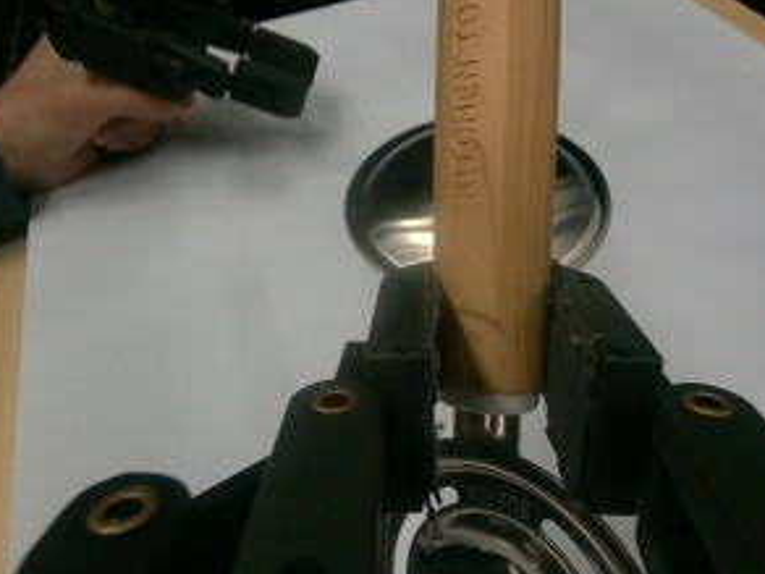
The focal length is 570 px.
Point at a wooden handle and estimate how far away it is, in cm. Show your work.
Pixel: (499, 6)
Edges: (436, 191), (551, 194)
Apparent size = √((551 - 436)² + (194 - 191)²) = 115 px
True size ≈ 2.0 cm
Depth = focal length · true size / apparent size = 570 · 2.0 / 115 = 9.9 cm
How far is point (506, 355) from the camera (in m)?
0.097
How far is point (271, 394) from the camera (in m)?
0.256
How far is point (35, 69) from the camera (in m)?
0.313
